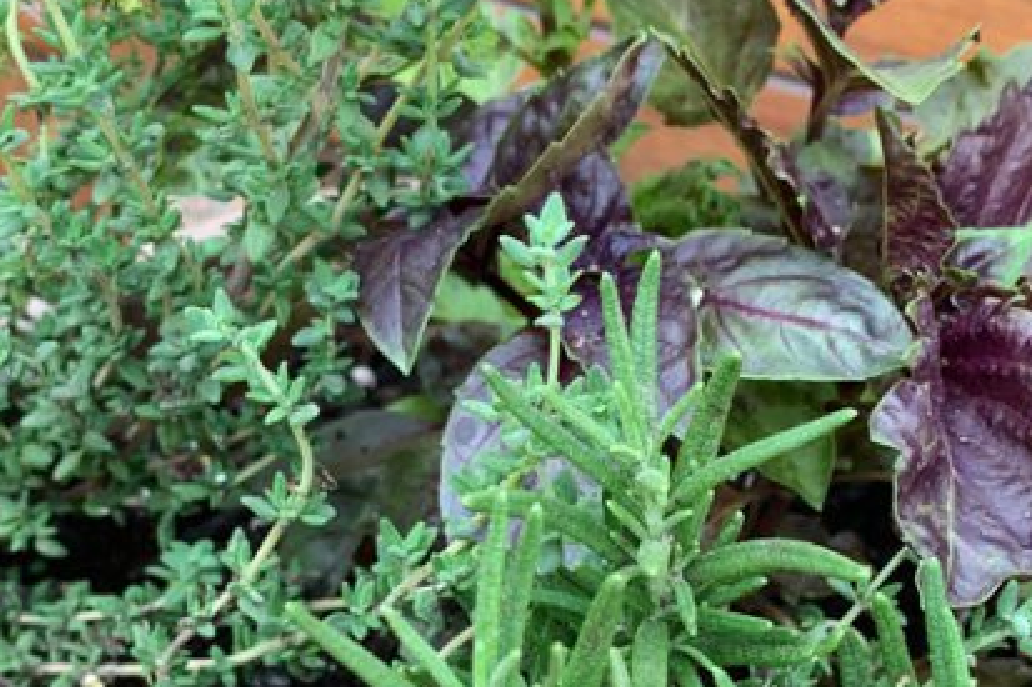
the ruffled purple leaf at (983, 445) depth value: 59.6cm.
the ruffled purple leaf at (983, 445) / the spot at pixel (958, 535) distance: 2.5cm.
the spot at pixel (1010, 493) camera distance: 58.6cm.
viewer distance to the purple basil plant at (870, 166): 68.2cm.
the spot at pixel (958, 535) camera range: 58.0cm.
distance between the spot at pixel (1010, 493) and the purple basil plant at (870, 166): 12.5cm.
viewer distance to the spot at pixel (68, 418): 64.2cm.
